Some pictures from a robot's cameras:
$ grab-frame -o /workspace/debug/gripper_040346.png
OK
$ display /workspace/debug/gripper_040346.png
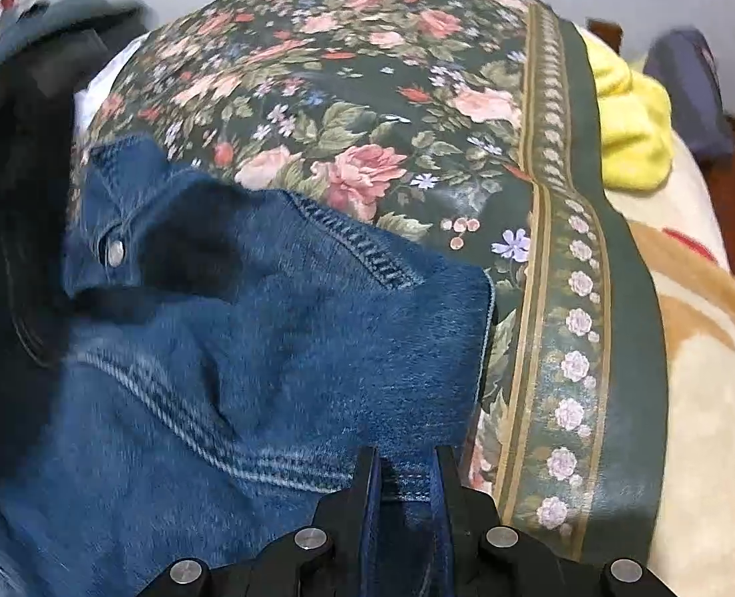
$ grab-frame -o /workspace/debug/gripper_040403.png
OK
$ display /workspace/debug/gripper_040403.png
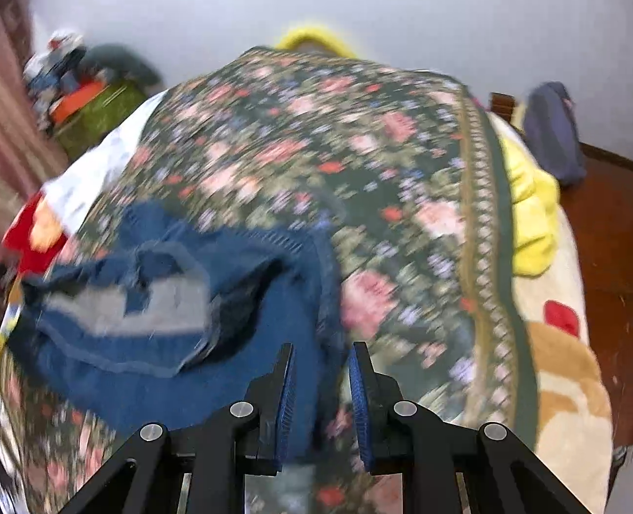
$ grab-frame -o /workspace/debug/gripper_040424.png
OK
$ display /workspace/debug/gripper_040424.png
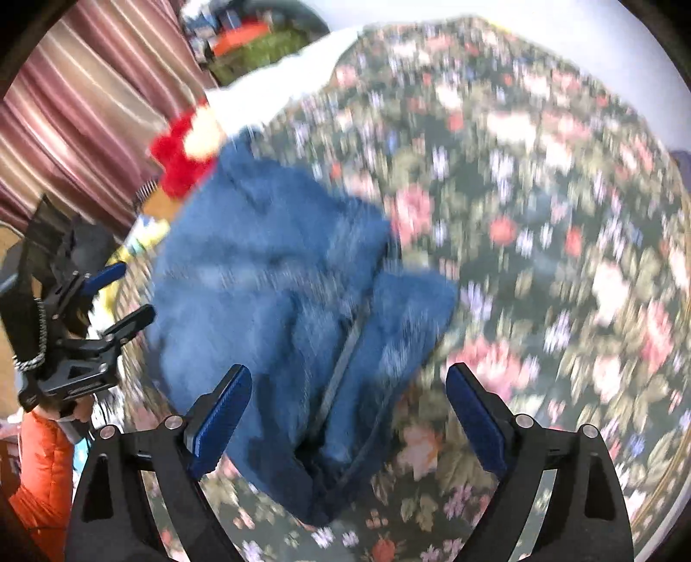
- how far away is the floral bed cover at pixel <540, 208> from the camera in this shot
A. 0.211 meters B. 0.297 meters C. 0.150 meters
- C.
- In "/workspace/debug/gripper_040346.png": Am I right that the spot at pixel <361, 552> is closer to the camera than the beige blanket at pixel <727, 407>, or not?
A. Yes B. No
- A.
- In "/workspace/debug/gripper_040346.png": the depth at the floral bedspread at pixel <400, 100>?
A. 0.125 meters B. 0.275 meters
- B.
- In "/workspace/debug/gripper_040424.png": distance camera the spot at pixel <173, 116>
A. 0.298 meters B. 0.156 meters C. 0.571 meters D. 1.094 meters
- D.
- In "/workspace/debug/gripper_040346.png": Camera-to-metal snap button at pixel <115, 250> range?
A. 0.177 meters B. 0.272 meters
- B.
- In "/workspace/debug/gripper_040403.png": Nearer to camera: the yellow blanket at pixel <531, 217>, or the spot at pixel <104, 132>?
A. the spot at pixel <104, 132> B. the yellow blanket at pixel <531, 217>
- B.
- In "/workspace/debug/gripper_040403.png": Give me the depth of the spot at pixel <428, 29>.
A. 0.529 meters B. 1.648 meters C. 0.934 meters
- C.
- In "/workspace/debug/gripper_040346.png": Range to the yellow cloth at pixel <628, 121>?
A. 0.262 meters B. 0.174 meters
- A.
